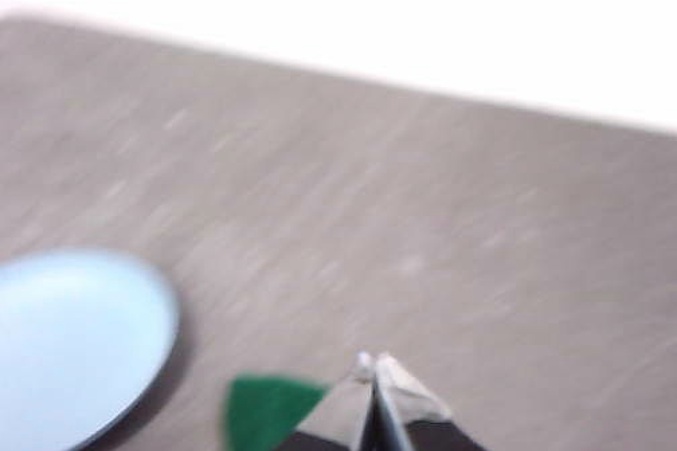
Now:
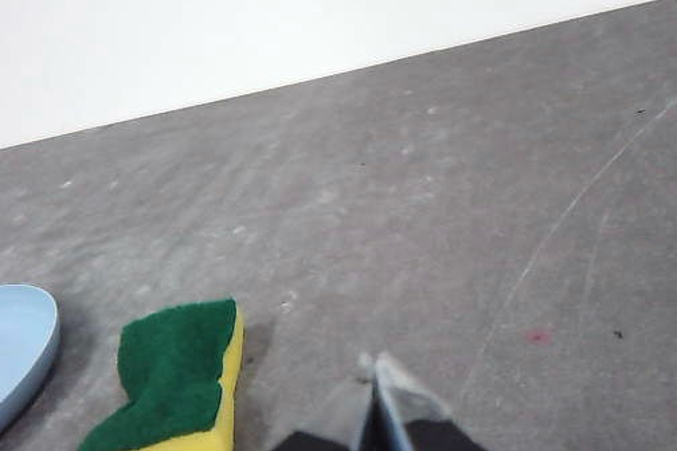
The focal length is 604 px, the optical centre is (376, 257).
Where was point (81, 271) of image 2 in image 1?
[181, 256]
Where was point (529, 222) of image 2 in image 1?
[587, 390]
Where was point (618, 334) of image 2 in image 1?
out of view
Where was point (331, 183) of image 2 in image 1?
[422, 250]
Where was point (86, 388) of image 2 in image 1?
[181, 406]
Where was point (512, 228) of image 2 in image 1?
[571, 390]
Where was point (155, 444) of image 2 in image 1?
out of view
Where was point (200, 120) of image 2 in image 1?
[309, 93]
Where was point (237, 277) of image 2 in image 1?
[324, 330]
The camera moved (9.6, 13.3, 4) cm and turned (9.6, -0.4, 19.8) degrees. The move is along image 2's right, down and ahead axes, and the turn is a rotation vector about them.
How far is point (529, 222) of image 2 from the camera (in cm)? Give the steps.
Match in image 1: (587, 390)
Lens distortion: small
With the camera's turn undone = (587, 390) rotated by (-9.6, 0.4, -19.8) degrees = (652, 414)
Shift in y = 414 - 222 = 192 px
Pixels from centre = 414 - 257 = 157 px
Depth = (focal length × move down - pixels from centre × move ahead) / shift = (604 × 13.3 - 157 × 4) / 192 = (8033.2 - 628) / 192 = 7405.2 / 192 = 38.6 cm
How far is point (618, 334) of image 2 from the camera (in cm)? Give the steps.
Match in image 1: out of view, so can't triangulate
Estimated depth ≈ 29.0 cm
